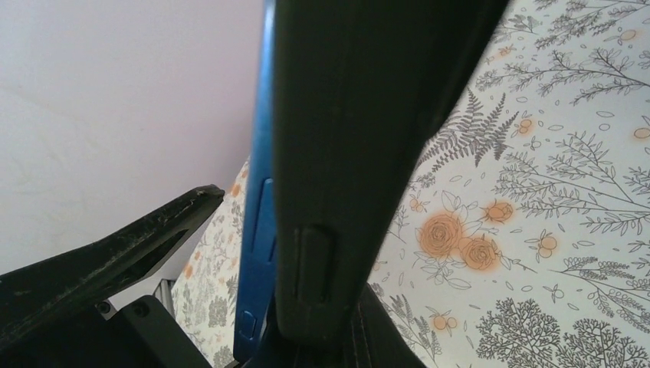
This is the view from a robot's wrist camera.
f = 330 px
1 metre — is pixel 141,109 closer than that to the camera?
Yep.
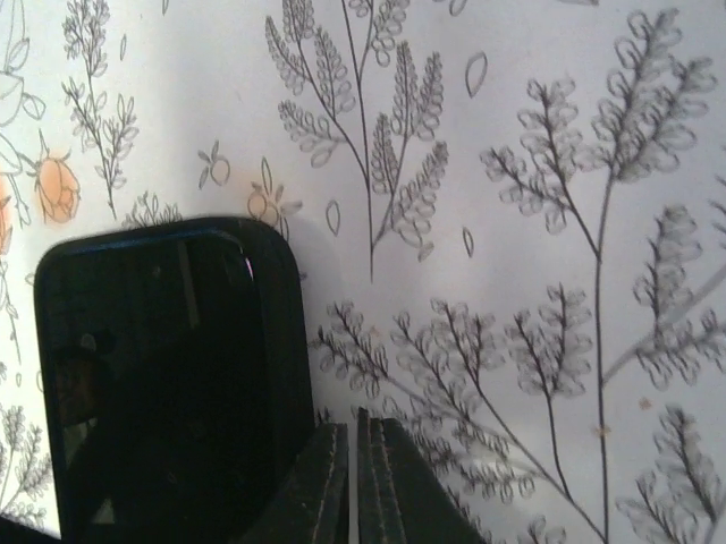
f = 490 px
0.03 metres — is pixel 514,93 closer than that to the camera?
Nope.
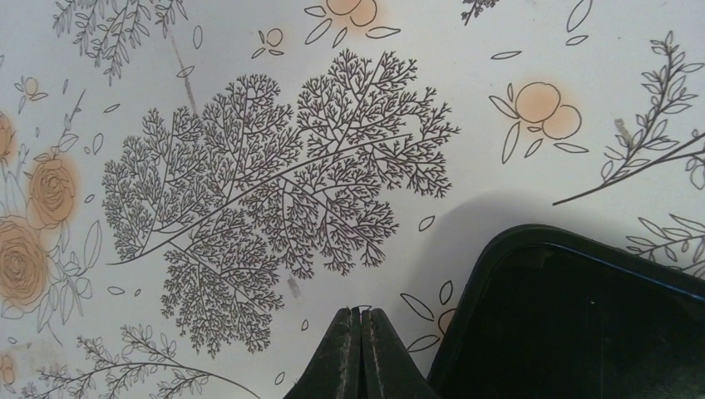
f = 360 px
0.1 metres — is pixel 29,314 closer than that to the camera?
Nope.
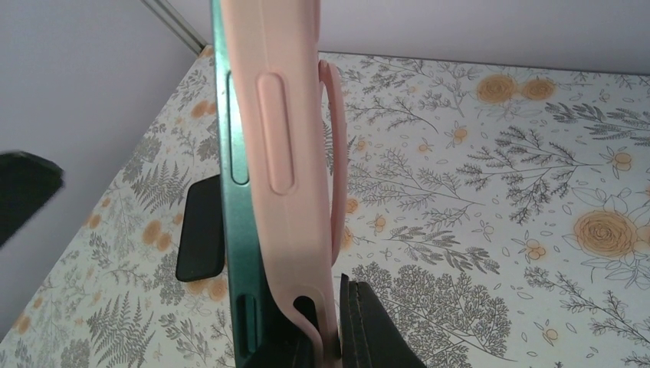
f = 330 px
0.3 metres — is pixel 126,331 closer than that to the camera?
Nope.
